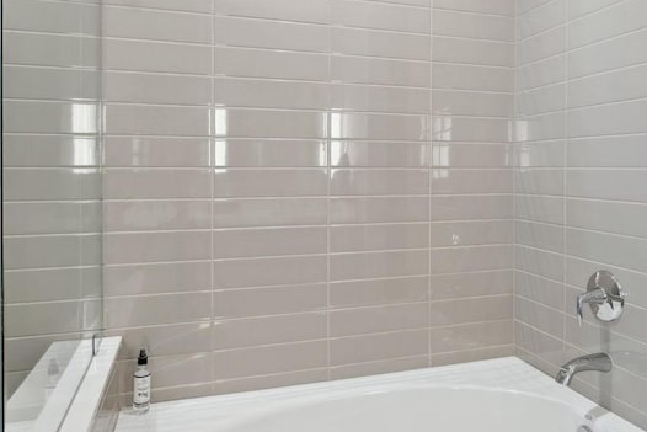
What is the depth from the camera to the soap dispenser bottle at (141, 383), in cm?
182.0
